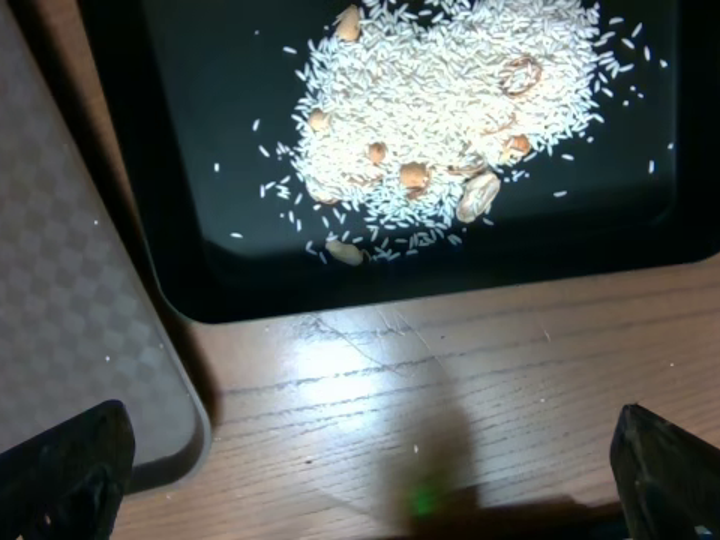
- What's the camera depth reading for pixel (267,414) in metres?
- 0.304 meters or so.
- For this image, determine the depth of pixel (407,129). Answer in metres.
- About 0.240 meters from the camera.
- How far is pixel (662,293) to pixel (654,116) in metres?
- 0.094 meters
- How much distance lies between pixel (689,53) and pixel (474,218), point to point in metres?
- Around 0.122 meters.
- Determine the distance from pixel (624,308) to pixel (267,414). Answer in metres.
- Around 0.218 meters.
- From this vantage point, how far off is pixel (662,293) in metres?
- It's about 0.261 meters away.
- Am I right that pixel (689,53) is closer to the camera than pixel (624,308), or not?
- Yes
